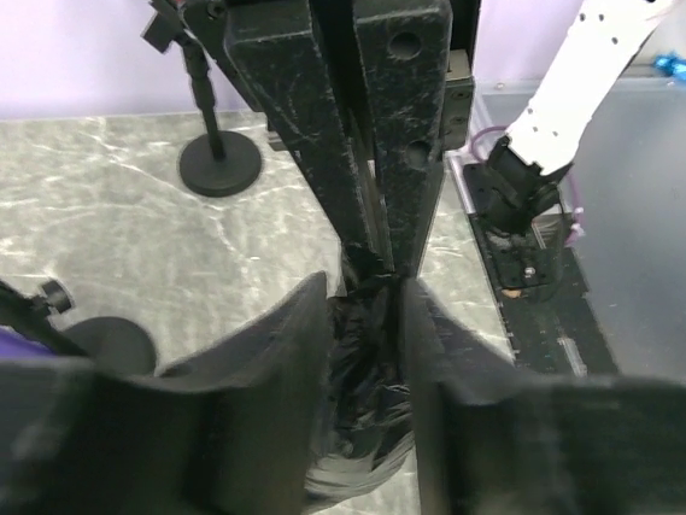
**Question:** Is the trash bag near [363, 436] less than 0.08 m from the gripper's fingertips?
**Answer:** yes

